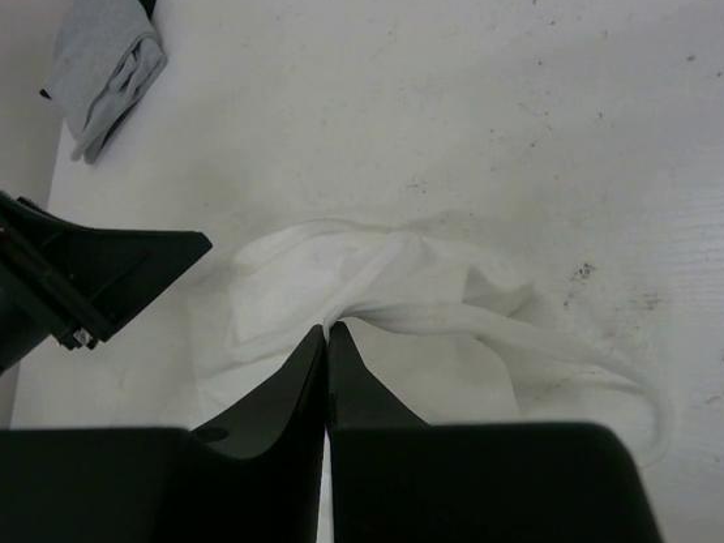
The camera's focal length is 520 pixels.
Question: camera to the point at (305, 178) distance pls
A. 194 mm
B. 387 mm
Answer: B

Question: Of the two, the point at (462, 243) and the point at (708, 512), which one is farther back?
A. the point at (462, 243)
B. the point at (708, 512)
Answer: A

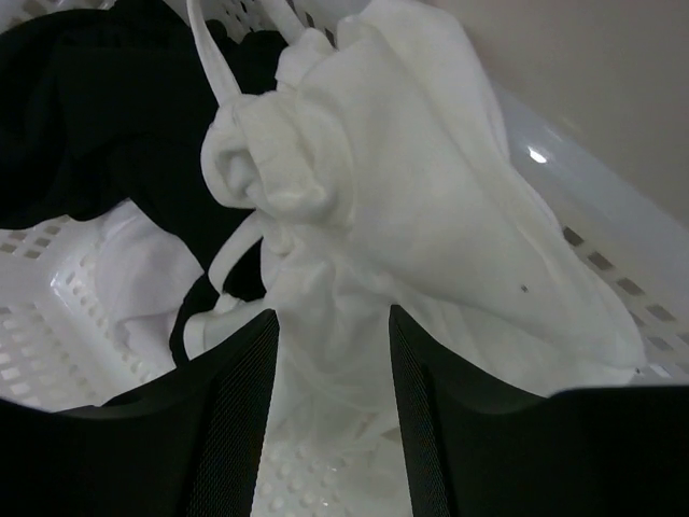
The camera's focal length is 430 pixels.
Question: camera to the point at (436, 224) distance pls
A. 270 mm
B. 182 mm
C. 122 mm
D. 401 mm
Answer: C

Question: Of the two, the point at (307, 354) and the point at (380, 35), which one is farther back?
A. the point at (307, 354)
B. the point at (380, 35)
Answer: A

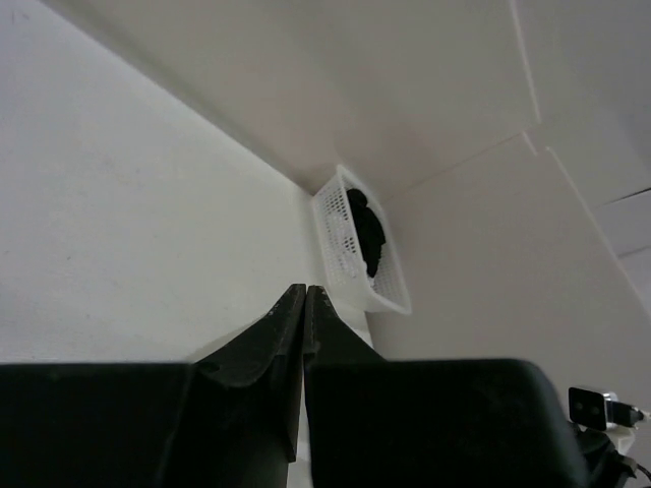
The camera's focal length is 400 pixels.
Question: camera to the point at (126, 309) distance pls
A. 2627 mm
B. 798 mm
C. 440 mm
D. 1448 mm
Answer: C

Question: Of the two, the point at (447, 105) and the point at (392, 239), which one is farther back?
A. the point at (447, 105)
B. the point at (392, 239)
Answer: B

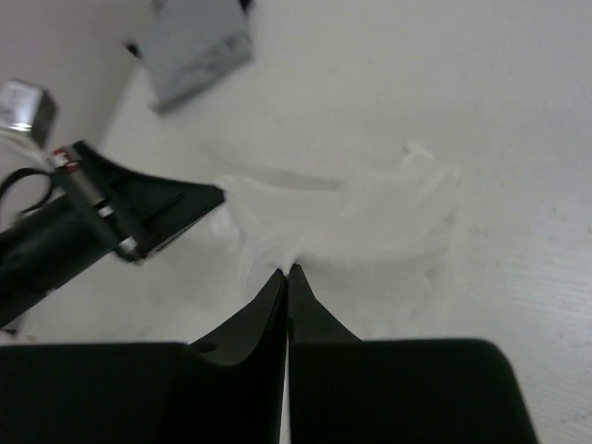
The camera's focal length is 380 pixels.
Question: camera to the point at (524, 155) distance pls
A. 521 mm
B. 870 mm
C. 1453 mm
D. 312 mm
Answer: D

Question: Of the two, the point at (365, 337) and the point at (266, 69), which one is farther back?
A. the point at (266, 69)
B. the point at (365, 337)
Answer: A

